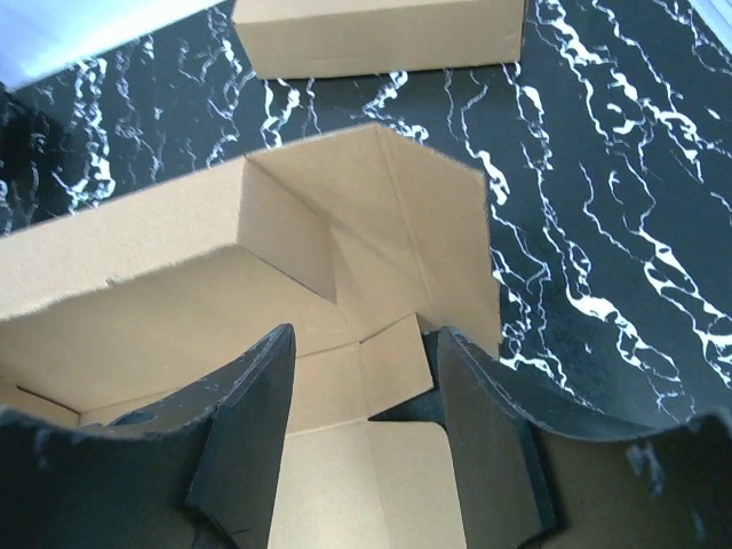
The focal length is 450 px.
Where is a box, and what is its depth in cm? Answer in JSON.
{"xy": [293, 39], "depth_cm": 41.0}
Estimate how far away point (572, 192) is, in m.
0.344
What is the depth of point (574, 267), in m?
0.325
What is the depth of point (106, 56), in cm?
53.5
